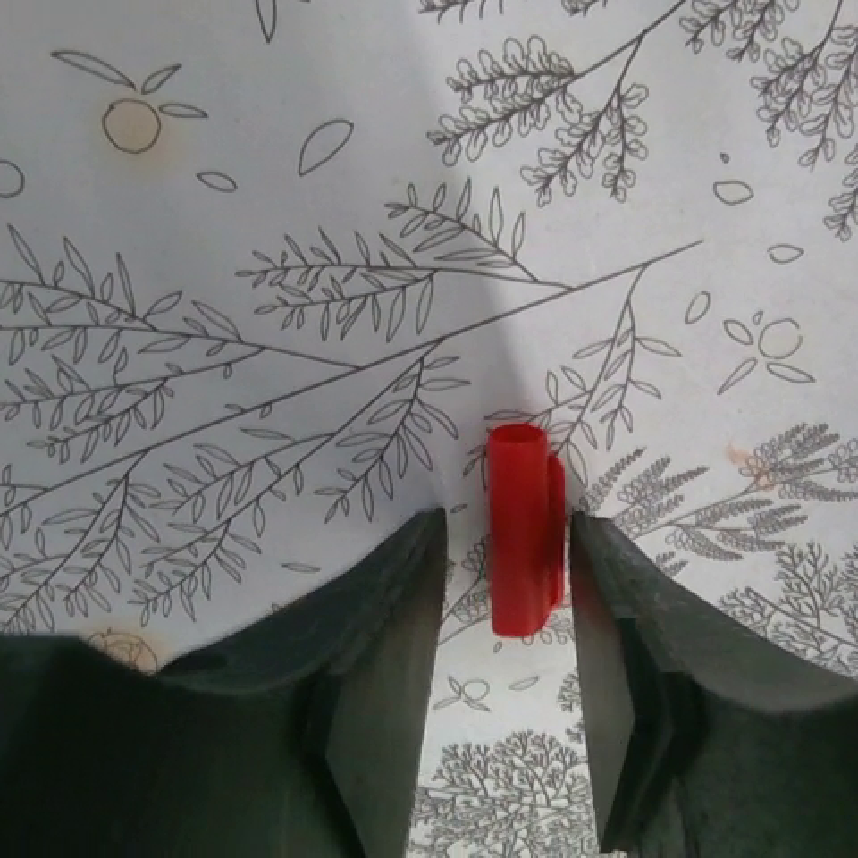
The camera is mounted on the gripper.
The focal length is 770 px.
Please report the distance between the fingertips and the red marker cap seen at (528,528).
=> 0.7 cm
